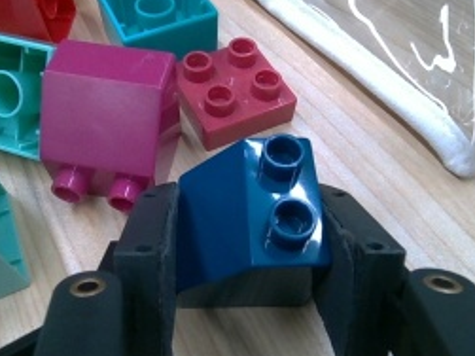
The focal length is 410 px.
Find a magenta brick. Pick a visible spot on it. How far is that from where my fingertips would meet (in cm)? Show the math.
Where the fingertips would meet: at (240, 211), depth ≈ 11.2 cm
Magenta brick: at (108, 97), depth ≈ 10.2 cm
Forward = object depth − fingertip depth = 10.2 − 11.2 = -1.0 cm
Right of the fingertips ≈ -3.3 cm
Down from the fingertips ≈ -2.9 cm
Distance = √(forward² + right² + down²) = √((-1.0)² + (-3.3)² + (-2.9)²) = 4.5 cm
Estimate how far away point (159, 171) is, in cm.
9.7
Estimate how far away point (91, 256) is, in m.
0.111
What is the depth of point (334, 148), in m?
0.130
